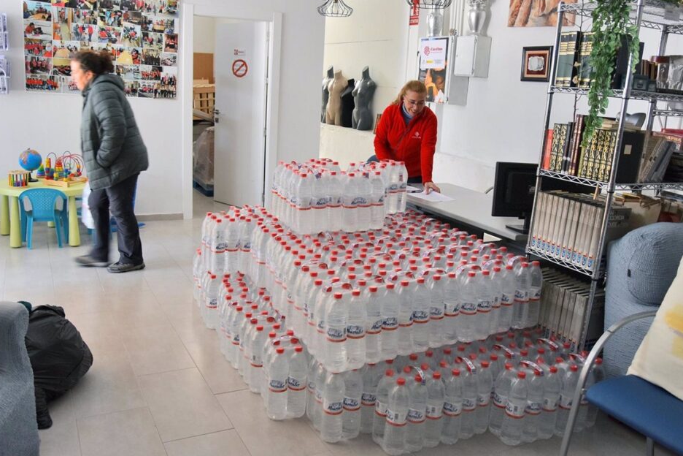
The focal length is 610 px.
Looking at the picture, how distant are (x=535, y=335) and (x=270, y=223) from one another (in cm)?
164

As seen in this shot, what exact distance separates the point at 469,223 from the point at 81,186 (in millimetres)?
3508

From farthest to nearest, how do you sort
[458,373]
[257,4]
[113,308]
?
[257,4]
[113,308]
[458,373]

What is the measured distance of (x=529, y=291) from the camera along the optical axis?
319cm

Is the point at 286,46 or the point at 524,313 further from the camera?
the point at 286,46

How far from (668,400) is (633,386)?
131 millimetres

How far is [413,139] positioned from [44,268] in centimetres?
311

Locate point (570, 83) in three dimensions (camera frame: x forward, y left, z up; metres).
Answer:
(3.00, -1.13, 0.71)

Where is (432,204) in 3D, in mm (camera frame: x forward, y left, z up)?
(4102, -614, 160)

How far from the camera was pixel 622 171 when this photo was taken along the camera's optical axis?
2.88 m

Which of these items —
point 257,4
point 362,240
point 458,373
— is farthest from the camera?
point 257,4

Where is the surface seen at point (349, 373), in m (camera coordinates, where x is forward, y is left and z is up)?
(2.81, -0.04, -0.67)

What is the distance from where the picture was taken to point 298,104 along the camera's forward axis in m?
7.00

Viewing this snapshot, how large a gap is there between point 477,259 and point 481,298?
26 centimetres

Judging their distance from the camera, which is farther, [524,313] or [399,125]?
[399,125]

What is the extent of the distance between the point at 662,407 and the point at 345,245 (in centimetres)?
167

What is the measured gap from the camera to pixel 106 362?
11.3 ft

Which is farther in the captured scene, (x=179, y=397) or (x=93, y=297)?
(x=93, y=297)

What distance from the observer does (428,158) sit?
15.0 feet

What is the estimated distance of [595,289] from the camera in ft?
9.87

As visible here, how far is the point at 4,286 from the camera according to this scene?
4412 millimetres

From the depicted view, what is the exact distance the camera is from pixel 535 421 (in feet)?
9.59

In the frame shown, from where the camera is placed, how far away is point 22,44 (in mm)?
5642
